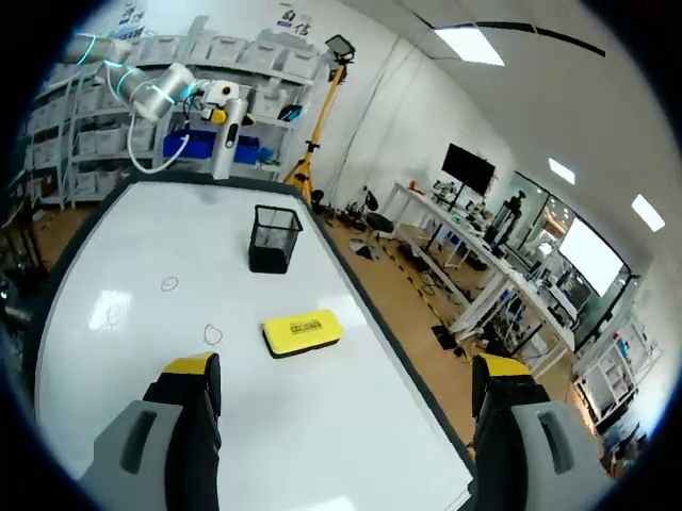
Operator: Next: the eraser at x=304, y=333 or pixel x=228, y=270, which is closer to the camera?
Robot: the eraser at x=304, y=333
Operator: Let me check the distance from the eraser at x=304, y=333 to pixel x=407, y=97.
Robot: 310.5 cm
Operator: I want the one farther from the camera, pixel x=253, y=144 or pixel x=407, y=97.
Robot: pixel x=407, y=97
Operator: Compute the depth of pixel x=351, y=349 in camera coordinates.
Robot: 32.1 cm
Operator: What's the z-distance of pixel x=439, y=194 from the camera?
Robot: 280.2 cm
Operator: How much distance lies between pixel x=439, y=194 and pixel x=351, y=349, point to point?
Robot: 297.6 cm
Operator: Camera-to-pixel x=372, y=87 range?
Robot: 205.8 cm
